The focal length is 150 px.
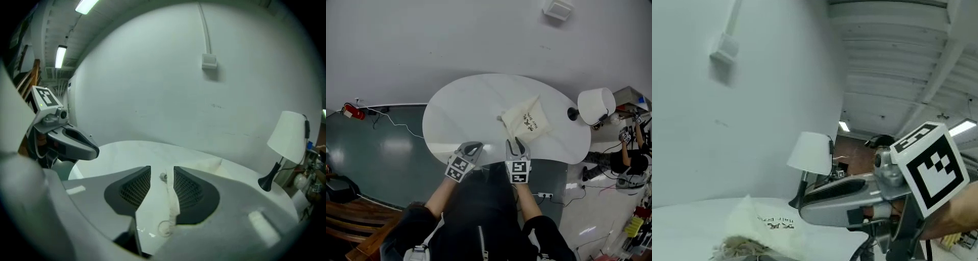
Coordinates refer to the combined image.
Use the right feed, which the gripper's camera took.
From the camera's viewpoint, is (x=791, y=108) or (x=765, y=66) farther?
(x=791, y=108)

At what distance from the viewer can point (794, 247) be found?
25.9cm

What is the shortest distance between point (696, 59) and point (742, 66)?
207mm

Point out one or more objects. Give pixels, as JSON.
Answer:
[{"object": "bag", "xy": [766, 224]}]

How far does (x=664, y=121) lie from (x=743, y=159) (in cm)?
38.3

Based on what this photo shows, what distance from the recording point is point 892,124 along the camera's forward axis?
184.86 inches

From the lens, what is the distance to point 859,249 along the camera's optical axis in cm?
44.7

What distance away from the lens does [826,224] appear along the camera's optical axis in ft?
0.54

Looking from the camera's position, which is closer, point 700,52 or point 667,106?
point 667,106

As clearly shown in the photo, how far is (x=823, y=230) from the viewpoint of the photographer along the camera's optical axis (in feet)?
1.70

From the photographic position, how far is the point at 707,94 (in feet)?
1.50

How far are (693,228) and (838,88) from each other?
2.03m

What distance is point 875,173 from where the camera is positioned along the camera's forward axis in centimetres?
21.4

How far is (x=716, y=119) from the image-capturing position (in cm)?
49.3

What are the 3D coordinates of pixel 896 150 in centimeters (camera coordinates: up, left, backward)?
(-1.9, -9.9, -19.2)

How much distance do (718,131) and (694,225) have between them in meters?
0.35

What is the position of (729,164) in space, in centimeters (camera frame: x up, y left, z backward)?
(-12.8, 34.8, -55.9)

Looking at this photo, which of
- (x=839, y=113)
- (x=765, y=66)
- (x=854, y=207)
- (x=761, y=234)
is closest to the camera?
(x=854, y=207)
